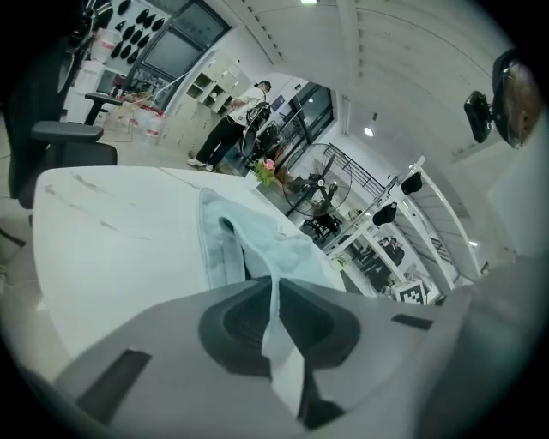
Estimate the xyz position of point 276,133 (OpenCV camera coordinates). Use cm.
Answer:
(8.8, -240.5, 339.6)

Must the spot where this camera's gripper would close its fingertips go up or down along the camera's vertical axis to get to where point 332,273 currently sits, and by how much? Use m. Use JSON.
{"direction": "down", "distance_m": 0.196}

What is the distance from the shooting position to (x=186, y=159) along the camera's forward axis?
6.443ft

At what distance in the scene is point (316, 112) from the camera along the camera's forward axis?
14.724ft

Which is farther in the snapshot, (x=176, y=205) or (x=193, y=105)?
(x=193, y=105)

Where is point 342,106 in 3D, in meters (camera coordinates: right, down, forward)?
(3.087, -4.898, 4.365)

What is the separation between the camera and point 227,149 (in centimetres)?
204.7

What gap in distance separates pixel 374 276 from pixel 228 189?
3.041 metres

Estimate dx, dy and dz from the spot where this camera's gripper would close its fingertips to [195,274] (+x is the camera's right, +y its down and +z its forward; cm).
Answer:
(-11.4, 2.6, 4.1)

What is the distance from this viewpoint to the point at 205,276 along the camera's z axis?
0.160 metres

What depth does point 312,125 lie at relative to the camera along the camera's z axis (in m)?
5.061

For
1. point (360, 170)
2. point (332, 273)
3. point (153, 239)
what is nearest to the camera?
point (153, 239)

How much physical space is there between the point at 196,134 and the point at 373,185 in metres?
7.457

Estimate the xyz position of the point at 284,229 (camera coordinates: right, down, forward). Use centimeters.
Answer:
(4.3, 5.3, 51.3)

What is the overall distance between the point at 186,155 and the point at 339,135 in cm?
751.2

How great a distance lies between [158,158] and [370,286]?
332.7 centimetres

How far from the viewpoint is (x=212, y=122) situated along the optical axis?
6.484 feet

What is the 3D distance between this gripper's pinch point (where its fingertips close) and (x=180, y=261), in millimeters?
140

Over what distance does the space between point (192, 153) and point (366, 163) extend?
740.8cm

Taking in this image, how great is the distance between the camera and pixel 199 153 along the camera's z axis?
192.1cm

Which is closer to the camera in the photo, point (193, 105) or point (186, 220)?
point (186, 220)

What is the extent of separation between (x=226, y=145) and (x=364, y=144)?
280.23 inches

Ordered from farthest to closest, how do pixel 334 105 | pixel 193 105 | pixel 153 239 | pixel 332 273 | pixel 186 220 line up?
1. pixel 334 105
2. pixel 193 105
3. pixel 332 273
4. pixel 186 220
5. pixel 153 239

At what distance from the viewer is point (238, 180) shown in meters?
0.565

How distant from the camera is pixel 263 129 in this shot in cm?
335.5

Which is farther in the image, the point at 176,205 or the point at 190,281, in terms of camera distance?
the point at 176,205

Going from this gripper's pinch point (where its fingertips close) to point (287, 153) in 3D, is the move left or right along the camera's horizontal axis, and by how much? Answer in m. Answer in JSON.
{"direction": "right", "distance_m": 0.624}
